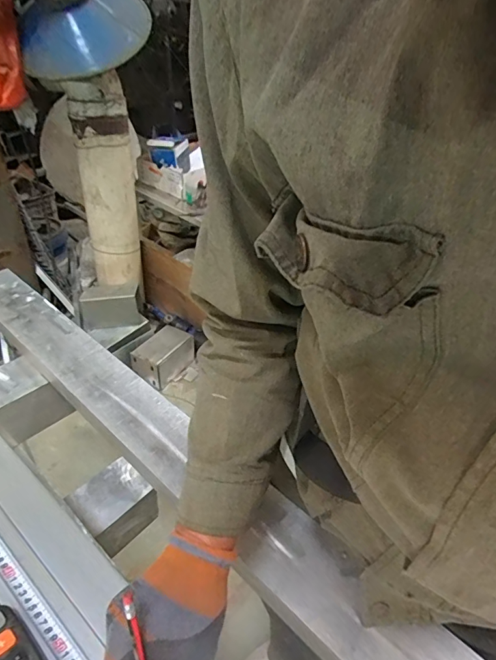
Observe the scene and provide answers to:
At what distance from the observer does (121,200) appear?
1711 millimetres

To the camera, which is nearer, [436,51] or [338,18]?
[436,51]

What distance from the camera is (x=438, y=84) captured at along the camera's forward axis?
149 mm

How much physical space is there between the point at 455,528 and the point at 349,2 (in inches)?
8.90

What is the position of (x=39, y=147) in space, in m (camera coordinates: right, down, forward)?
(-1.187, -1.031, 2.506)

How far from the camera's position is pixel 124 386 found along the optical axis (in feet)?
2.260

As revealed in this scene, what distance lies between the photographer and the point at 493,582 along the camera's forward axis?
0.204 m

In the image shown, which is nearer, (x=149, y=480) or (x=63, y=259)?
(x=149, y=480)

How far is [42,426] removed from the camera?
30.13 inches

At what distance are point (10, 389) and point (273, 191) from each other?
0.652 metres

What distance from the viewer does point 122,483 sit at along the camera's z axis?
2.476 feet

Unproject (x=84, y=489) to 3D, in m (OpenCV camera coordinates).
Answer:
(-0.283, 0.277, 0.732)

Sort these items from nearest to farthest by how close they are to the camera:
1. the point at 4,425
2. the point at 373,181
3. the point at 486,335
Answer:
the point at 373,181 → the point at 486,335 → the point at 4,425

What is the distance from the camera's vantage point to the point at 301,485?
409 millimetres

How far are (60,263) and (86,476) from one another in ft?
3.272

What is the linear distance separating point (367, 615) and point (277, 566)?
10.2 centimetres

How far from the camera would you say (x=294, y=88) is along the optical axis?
0.189m

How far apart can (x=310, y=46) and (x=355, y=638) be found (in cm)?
49.6

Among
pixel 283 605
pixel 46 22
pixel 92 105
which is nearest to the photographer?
pixel 283 605

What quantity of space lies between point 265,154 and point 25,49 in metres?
1.517

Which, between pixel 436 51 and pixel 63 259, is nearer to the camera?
pixel 436 51

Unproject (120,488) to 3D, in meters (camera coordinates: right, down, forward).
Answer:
(-0.224, 0.280, 0.747)

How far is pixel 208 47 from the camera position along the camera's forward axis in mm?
242
